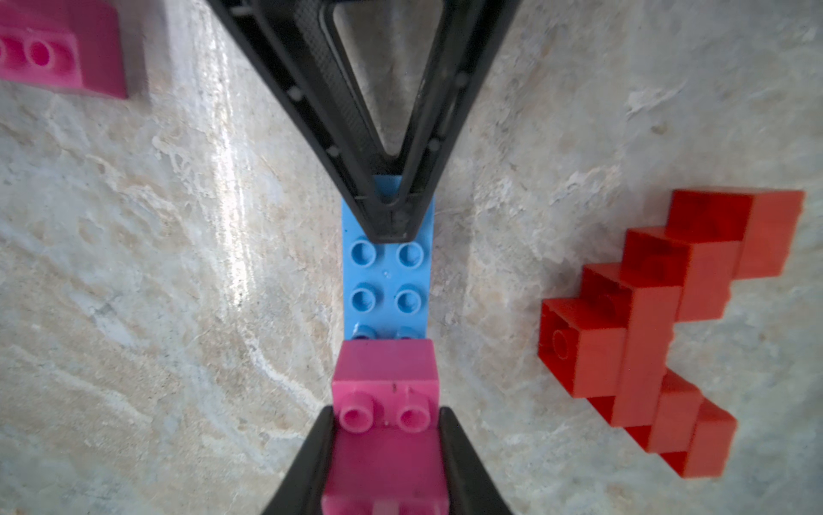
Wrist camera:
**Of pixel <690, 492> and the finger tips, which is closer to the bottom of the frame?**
Pixel <690, 492> is nearer the bottom of the frame than the finger tips.

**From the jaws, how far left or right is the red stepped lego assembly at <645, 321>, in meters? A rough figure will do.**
Close to 0.10 m right.

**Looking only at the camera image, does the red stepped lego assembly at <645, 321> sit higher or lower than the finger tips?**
The red stepped lego assembly at <645, 321> is higher in the camera image.

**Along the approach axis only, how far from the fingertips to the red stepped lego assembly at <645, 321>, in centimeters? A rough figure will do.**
Around 3 cm forward.

